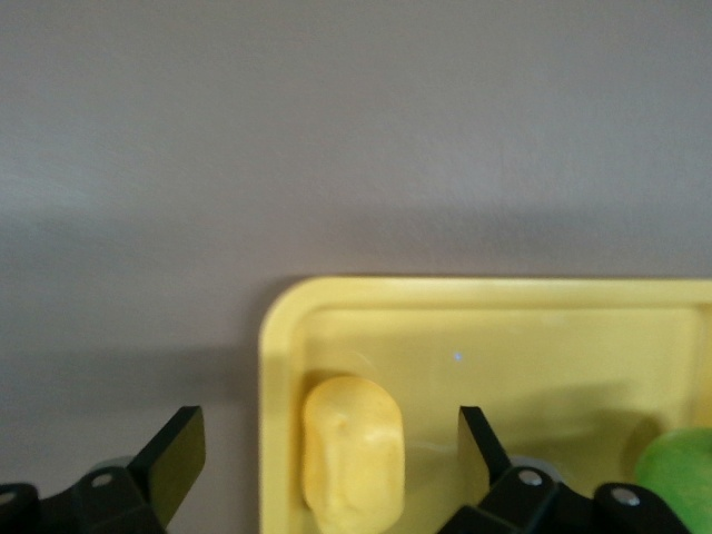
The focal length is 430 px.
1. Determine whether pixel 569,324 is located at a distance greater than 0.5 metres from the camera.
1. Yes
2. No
2
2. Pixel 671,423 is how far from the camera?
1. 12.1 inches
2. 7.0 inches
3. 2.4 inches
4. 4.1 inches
1
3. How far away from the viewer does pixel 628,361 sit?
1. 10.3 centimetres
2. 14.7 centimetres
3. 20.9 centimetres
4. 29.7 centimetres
4
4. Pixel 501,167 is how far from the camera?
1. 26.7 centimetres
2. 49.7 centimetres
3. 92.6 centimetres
1
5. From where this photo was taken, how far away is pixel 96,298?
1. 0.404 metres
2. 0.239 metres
2
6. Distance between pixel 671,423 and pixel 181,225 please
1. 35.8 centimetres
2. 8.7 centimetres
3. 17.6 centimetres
1
